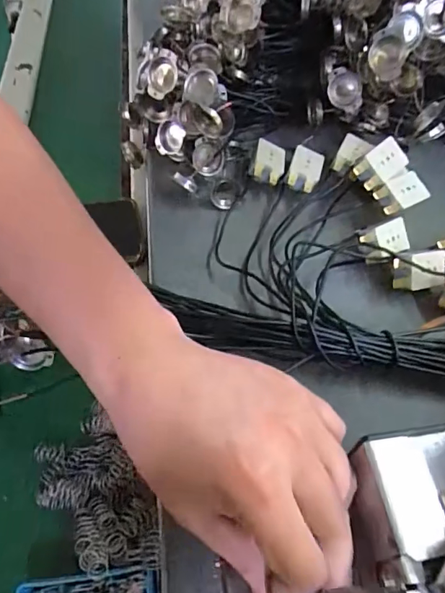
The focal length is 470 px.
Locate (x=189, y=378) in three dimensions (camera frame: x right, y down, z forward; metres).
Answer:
(-0.015, 0.038, 0.216)

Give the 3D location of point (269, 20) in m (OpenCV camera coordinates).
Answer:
(0.042, -0.249, 0.420)

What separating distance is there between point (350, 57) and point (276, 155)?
138 millimetres

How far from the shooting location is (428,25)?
381 millimetres

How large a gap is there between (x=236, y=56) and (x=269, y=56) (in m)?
0.051

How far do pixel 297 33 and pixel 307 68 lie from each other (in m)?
0.035

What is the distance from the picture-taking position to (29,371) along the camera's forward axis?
1.111 feet

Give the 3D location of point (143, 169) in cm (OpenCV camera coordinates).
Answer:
(-7.6, -12.2, 45.2)

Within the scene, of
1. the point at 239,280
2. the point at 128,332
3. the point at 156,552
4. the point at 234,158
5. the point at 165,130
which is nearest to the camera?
the point at 128,332

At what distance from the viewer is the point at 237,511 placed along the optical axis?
0.603 ft

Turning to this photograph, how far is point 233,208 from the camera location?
40.9 cm

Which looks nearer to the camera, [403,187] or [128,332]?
[128,332]

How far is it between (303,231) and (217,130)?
0.106 m

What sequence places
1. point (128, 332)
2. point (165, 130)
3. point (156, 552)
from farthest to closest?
point (165, 130)
point (156, 552)
point (128, 332)

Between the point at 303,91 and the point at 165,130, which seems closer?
the point at 165,130

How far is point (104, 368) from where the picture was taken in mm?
215

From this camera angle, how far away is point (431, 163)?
0.515 m

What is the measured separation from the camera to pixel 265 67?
0.456 metres

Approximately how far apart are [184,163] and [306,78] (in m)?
0.165

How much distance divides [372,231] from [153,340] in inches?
8.41

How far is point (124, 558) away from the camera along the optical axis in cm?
25.7

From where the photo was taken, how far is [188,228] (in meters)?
0.394

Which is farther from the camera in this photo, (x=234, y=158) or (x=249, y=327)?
(x=234, y=158)
